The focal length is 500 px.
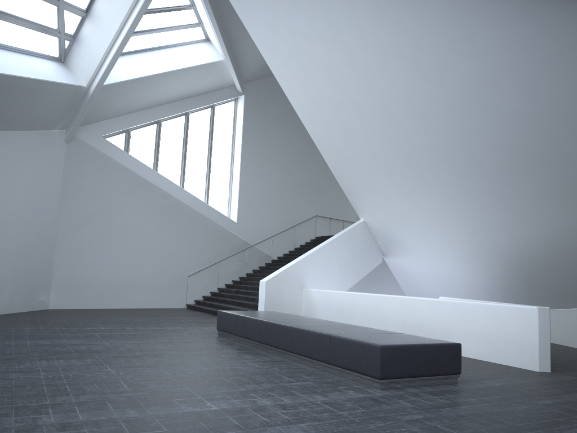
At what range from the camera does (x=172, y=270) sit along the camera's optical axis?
773 inches

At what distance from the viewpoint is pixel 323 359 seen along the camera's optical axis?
24.7 feet

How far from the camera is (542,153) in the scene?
933 centimetres

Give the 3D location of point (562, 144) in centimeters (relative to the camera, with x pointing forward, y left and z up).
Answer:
(881, -482, 128)

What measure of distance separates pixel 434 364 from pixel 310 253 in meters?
9.25

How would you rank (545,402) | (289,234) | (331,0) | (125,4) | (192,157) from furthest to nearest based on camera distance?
(289,234) > (192,157) > (125,4) > (331,0) > (545,402)

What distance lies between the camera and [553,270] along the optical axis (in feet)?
39.6

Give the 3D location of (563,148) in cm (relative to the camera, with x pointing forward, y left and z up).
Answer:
(886, -488, 120)

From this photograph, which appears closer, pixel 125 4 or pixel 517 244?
pixel 517 244

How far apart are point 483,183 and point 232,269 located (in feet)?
41.9

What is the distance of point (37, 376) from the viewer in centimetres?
626

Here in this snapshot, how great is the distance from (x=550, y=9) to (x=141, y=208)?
1520 cm

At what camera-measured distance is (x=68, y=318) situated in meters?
13.5

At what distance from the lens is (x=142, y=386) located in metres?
5.98

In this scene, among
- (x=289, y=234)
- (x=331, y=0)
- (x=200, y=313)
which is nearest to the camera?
(x=331, y=0)

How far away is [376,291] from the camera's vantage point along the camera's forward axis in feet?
85.2

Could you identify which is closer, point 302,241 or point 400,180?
point 400,180

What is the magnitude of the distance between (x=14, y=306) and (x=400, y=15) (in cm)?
1290

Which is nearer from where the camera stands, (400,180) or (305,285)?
(400,180)

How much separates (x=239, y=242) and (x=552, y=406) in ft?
55.9

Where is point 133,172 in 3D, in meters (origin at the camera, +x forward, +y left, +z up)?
(18.69, 5.81, 1.65)

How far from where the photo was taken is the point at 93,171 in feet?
57.8

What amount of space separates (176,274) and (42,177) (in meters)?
6.31
